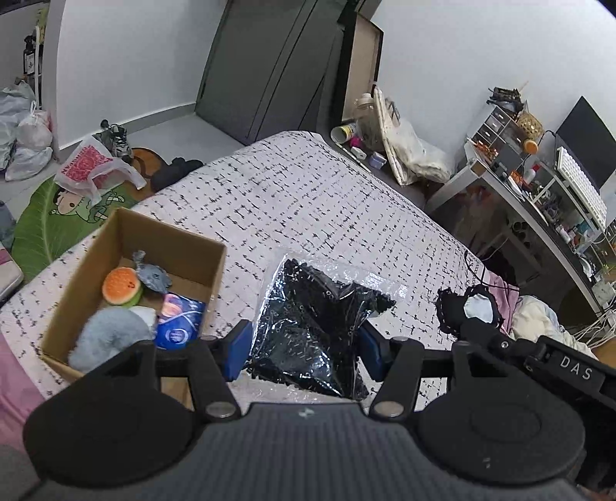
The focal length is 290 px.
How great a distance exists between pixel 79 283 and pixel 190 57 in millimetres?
1500

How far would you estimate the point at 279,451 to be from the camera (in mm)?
47

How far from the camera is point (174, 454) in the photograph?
0.042 m

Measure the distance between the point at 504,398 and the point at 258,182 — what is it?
562 millimetres

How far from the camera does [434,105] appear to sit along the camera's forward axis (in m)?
0.975

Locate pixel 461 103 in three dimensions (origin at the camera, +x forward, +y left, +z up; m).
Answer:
(0.908, -0.628, 0.619)

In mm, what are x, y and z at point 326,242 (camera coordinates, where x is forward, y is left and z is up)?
(531, -40, 29)

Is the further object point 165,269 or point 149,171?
point 149,171

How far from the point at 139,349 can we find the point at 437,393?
46.5 centimetres

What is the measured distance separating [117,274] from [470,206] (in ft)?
3.723

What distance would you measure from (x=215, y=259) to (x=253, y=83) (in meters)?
1.323

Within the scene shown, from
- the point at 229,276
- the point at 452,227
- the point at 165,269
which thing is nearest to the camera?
the point at 165,269

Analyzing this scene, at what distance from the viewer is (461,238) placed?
1.052 meters

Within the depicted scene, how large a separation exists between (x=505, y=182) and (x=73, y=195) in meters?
1.487

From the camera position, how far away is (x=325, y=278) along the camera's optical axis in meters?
0.157

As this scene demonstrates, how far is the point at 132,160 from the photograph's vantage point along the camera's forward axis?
1.056 metres

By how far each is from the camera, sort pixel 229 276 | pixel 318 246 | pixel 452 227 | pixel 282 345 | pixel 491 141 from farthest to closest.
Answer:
pixel 452 227
pixel 491 141
pixel 318 246
pixel 229 276
pixel 282 345

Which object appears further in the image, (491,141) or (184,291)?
(491,141)

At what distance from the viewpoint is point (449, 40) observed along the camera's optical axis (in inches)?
30.95

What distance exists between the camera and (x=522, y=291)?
0.966 metres

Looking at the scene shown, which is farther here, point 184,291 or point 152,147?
point 152,147

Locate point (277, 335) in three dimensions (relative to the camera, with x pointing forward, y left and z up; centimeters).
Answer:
(14.1, 1.4, -3.9)

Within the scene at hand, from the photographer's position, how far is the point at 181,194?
0.461 metres
